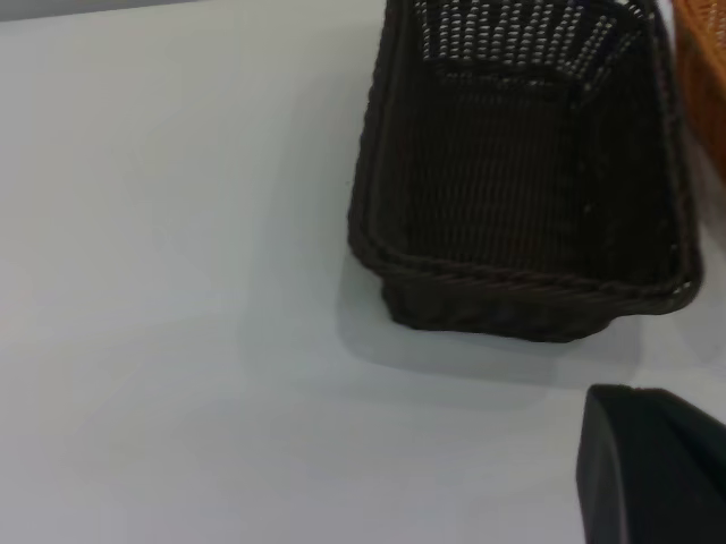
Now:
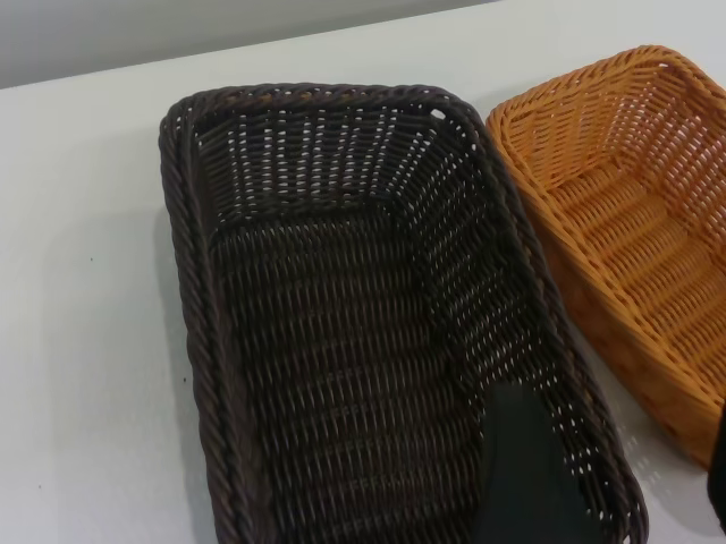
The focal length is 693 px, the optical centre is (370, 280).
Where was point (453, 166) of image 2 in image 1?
[626, 43]
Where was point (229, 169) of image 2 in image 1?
[440, 21]
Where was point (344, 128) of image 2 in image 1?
[538, 2]
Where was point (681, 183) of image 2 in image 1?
out of view
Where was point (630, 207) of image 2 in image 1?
out of view
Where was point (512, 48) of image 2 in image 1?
out of view
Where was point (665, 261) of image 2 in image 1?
out of view
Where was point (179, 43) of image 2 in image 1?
out of view
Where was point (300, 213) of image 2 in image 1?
[491, 78]
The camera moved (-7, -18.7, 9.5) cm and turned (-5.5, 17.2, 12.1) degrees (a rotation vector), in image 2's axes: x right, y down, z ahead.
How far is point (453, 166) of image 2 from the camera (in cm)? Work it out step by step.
In image 1: (626, 43)
Lens distortion: small
Without the rotation = (626, 43) rotated by (5.5, -17.2, -12.1) degrees = (354, -46)
Shift in y = -46 - 166 = -212 px
Pixels from centre = -46 - 280 = -326 px
Depth = (focal length * move down - pixels from centre * move ahead) / shift = (693 * (-18.7) - (-326) * 9.5) / (-212) = (-12959.1 - (-3097)) / (-212) = -9862.1 / (-212) = 46.5 cm
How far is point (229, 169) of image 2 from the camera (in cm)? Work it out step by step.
In image 1: (440, 21)
Lens distortion: small
Without the rotation = (440, 21) rotated by (5.5, -17.2, -12.1) degrees = (162, -53)
Shift in y = -53 - 169 = -222 px
Pixels from centre = -53 - 280 = -333 px
Depth = (focal length * move down - pixels from centre * move ahead) / shift = (693 * (-18.7) - (-333) * 9.5) / (-222) = (-12959.1 - (-3163.5)) / (-222) = -9795.6 / (-222) = 44.1 cm
